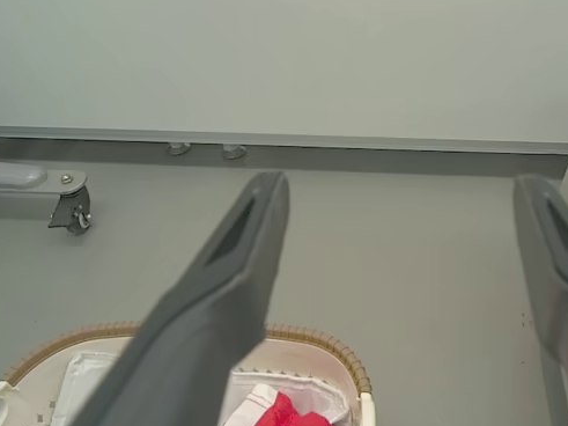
How far does the camera sit from the point at [152, 138]?
Options: 58.2 cm | 91.3 cm
91.3 cm

Tell me how far into the scene the point at [502, 399] sits, measured from the camera.
Options: 56.6 cm | 31.6 cm
56.6 cm

I want to know how far the point at [103, 298] is from the camera.
Options: 46.0 cm | 77.8 cm
77.8 cm

